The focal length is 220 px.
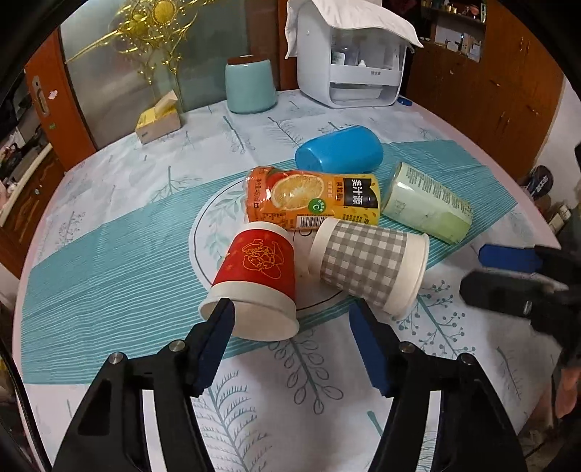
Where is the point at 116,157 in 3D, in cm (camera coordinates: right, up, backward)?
(-40.3, 20.9, -37.5)

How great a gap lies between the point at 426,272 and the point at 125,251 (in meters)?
0.350

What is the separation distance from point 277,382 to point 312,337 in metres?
0.047

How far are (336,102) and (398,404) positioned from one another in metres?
0.540

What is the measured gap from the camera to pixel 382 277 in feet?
0.474

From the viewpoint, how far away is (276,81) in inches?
21.30

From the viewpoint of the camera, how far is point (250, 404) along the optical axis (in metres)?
0.141

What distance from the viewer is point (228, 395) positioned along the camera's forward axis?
0.144 m

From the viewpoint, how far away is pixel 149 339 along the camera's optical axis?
0.167 m

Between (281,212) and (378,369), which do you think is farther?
(281,212)

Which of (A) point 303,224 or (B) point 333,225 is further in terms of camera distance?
(A) point 303,224

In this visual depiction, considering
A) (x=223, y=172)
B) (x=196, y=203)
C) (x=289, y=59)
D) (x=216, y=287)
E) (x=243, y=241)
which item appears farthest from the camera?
(x=289, y=59)

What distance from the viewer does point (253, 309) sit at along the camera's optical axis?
0.418 feet

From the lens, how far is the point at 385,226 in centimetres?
24.2

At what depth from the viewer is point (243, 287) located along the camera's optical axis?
13.0 cm

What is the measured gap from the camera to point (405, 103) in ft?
1.652

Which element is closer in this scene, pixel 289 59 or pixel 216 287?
pixel 216 287

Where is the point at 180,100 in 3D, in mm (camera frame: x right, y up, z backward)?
(-303, 408, -469)

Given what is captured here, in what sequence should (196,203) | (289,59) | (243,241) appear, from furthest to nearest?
(289,59), (196,203), (243,241)

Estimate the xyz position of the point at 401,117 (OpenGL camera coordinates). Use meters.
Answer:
(0.279, 0.321, -0.437)

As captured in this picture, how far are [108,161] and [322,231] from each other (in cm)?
53.2

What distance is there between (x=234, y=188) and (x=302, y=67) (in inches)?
15.35

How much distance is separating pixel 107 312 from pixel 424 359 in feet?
0.904
